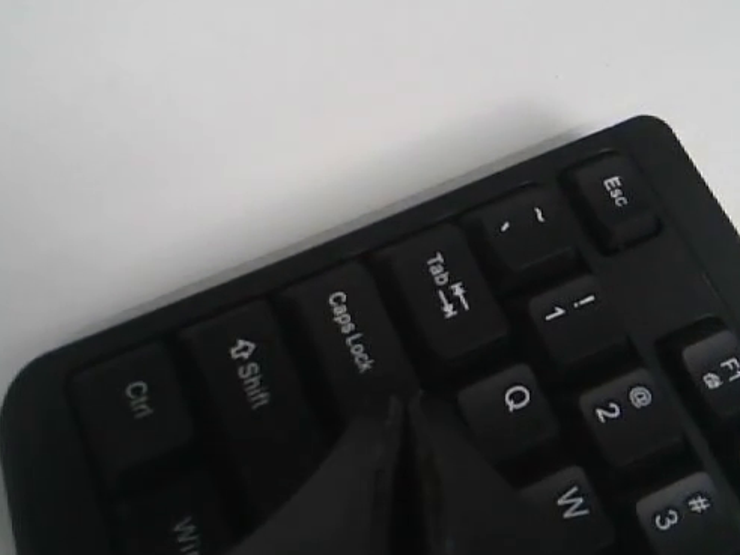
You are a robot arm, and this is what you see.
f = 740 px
Prompt: Kindly provide the distance between pixel x=158, y=50 and pixel x=39, y=554. Answer in inches.
Response: 4.3 in

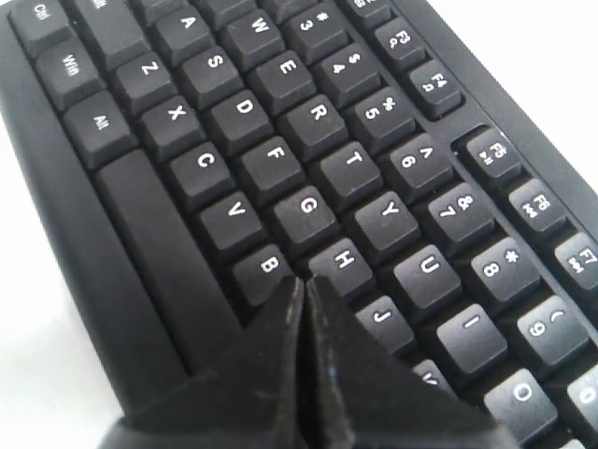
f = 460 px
Prompt: Kindly provide the distance between pixel x=126, y=324 and pixel x=481, y=139. Answer in inches.
Response: 4.5 in

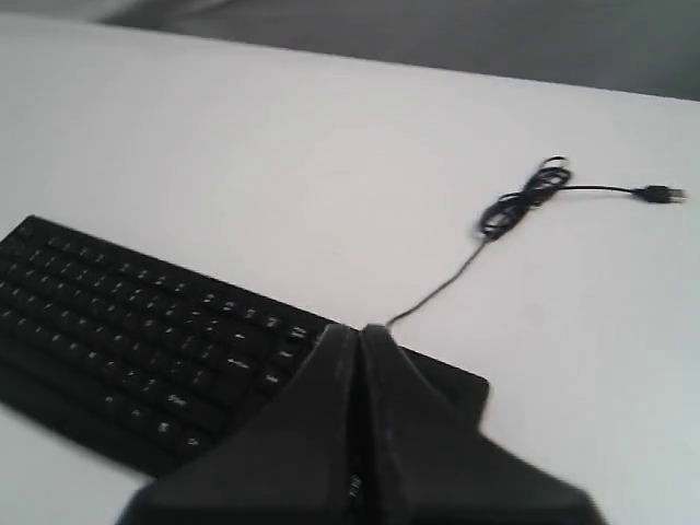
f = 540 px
Prompt: Kindly provide the distance between pixel x=365, y=61 and pixel x=218, y=354. Answer in inches.
Response: 16.4 in

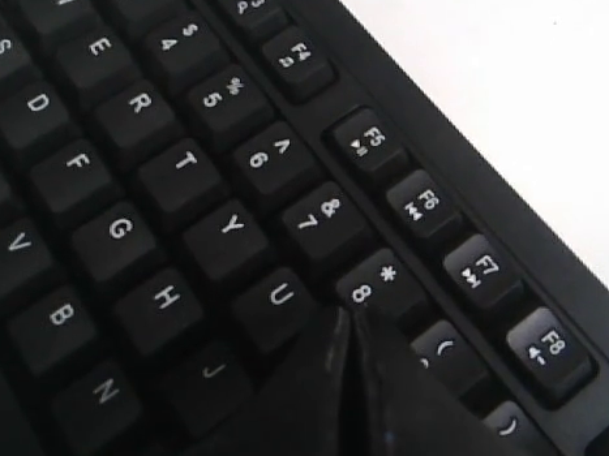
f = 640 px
Prompt: Kindly provide the distance between pixel x=490, y=138 and pixel x=411, y=386. Answer in inches.
Response: 3.8 in

